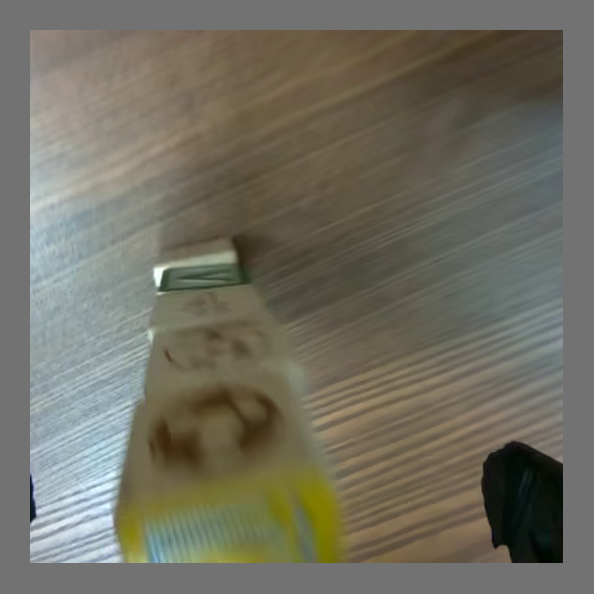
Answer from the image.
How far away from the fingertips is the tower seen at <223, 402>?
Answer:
My estimate: 0.022 m.
